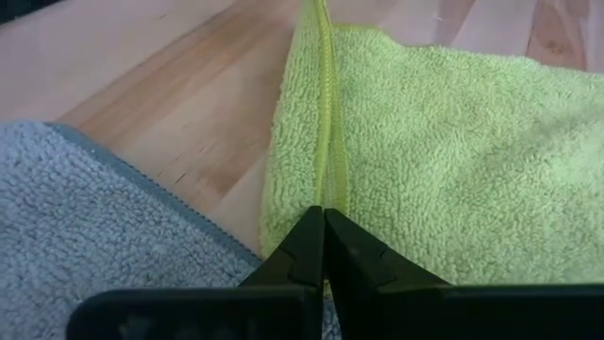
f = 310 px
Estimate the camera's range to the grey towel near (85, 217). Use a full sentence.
The range from the camera to the grey towel near (85, 217) is 10.7 cm.
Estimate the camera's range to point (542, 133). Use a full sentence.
The range from the camera to point (542, 133) is 15.3 cm.
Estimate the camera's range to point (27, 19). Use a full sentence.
The range from the camera to point (27, 19) is 15.0 cm.
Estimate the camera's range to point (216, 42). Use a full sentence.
The range from the camera to point (216, 42) is 16.0 cm.
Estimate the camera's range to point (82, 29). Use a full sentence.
The range from the camera to point (82, 29) is 15.1 cm.
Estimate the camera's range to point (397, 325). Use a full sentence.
The range from the camera to point (397, 325) is 4.8 cm.
